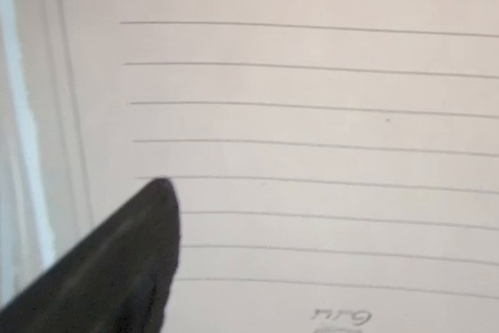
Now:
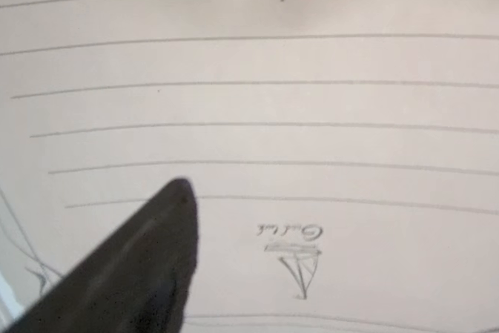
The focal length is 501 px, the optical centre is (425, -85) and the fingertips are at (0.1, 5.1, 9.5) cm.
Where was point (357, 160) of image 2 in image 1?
[415, 252]
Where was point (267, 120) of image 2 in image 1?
[349, 214]
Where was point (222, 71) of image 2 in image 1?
[325, 171]
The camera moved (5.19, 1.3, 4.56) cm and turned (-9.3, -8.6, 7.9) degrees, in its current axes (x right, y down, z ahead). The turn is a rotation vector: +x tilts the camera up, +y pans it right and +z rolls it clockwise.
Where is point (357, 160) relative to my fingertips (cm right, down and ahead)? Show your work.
In image 1: (415, 252)
Lens distortion: small
Without the rotation = (415, 252) rotated by (9.3, 8.6, -7.9) degrees = (526, 142)
Parallax in x = 526 - 357 = 169 px
Pixels from centre = 526 - 425 = 101 px
Depth = (focal length · move right - pixels from centre · move ahead) / parallax = (501 · 5.19 - 101 · 4.56) / 169 = (2600.19 - 460.56) / 169 = 2139.63 / 169 = 12.7 cm
Right of the camera ≈ -1.7 cm
Down from the camera ≈ 5.8 cm
Offset = (right, down, depth) - fingertips = (-1.7, 5.8, 12.7) - (0.1, 5.1, 9.5) = (-1.8, 0.7, 3.2) cm
Between the fingers? no
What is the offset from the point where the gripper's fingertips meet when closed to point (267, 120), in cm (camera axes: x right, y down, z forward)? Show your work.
In image 1: (349, 214)
Lens distortion: small
Without the rotation = (349, 214) rotated by (9.3, 8.6, -7.9) degrees = (461, 113)
Parallax in x = 461 - 267 = 194 px
Pixels from centre = 461 - 425 = 36 px
Depth = (focal length · move right - pixels from centre · move ahead) / parallax = (501 · 5.19 - 36 · 4.56) / 194 = (2600.19 - 164.16) / 194 = 2436.03 / 194 = 12.6 cm
Right of the camera ≈ -4.0 cm
Down from the camera ≈ 4.8 cm
Offset = (right, down, depth) - fingertips = (-4.0, 4.8, 12.6) - (0.1, 5.1, 9.5) = (-4.1, -0.3, 3.1) cm
Between the fingers? no
